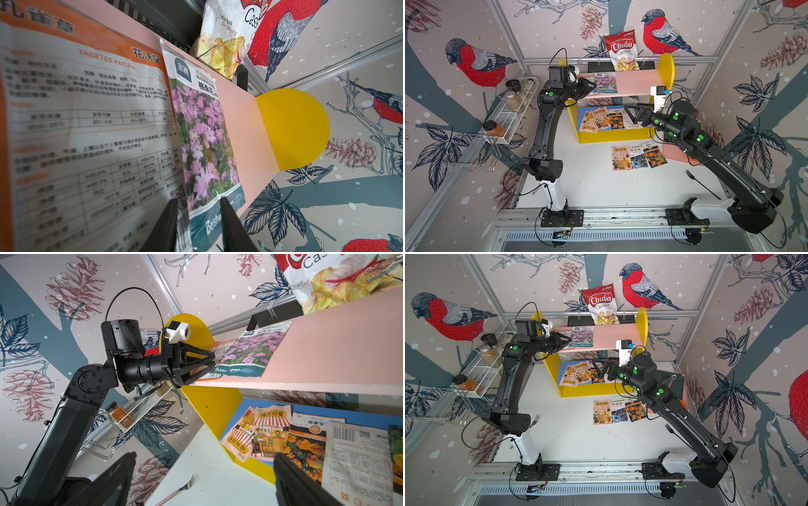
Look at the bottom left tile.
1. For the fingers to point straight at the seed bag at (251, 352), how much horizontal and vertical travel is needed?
Right: 0.095 m, up: 0.006 m
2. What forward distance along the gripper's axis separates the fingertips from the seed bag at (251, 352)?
0.210 m
